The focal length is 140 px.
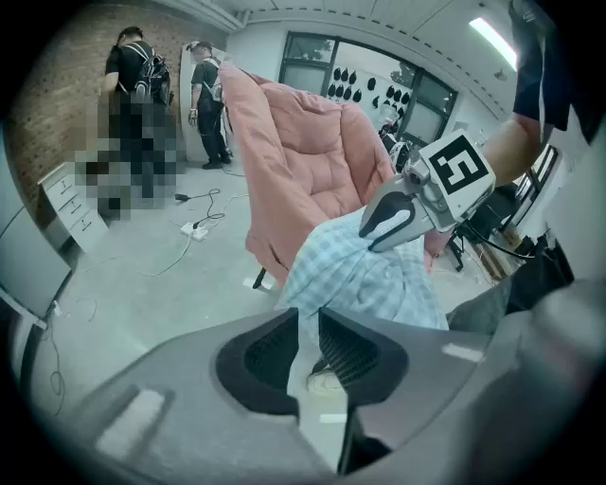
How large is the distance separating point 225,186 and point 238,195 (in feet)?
0.88

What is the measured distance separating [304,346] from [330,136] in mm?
884

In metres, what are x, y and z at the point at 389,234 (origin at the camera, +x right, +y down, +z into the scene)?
(0.120, -0.004, 0.187)

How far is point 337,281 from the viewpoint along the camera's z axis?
168 mm

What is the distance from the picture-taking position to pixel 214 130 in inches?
55.82

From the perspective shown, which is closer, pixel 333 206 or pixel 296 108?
pixel 296 108

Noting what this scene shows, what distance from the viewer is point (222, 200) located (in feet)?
3.91

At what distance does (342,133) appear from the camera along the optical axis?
527mm

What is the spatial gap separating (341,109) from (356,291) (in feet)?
2.26

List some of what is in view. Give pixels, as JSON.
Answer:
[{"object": "cloth", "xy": [365, 275]}]

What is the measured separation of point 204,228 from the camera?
35.64 inches

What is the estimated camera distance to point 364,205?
1.951 ft

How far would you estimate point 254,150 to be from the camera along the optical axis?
0.633ft

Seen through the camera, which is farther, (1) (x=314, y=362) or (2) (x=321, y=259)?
(1) (x=314, y=362)

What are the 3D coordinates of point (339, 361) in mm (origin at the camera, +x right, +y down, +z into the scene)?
(23, 84, 77)

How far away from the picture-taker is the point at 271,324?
7.8cm

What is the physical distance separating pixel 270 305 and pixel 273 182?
64.3cm

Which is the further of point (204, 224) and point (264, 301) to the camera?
point (204, 224)
